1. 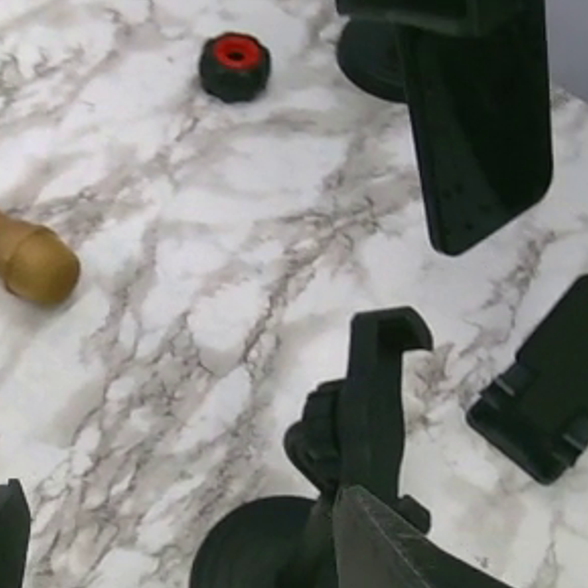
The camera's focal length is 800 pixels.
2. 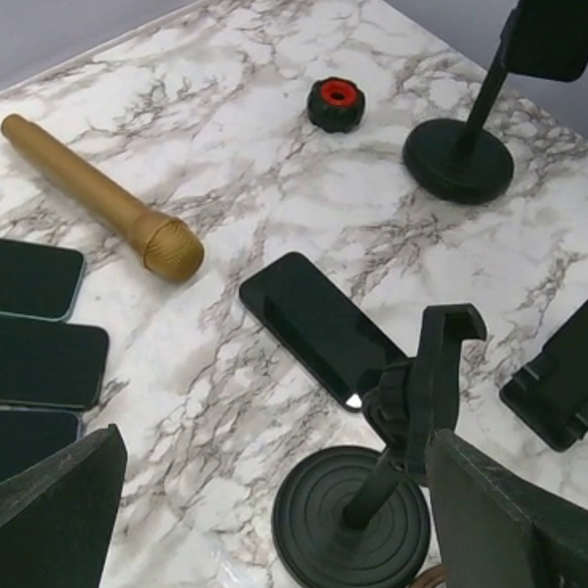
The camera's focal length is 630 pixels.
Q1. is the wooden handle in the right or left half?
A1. left

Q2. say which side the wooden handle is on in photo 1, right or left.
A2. left

